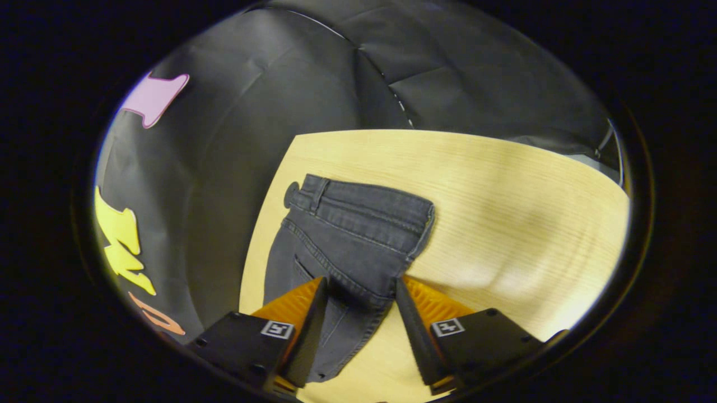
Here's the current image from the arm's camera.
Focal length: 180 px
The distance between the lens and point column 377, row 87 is 482 millimeters.
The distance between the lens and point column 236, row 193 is 358 millimeters.
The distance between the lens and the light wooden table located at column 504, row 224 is 94 millimeters.
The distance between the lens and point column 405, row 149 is 163 millimeters.
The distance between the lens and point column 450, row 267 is 112 millimeters.
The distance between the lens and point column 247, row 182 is 373 millimeters.
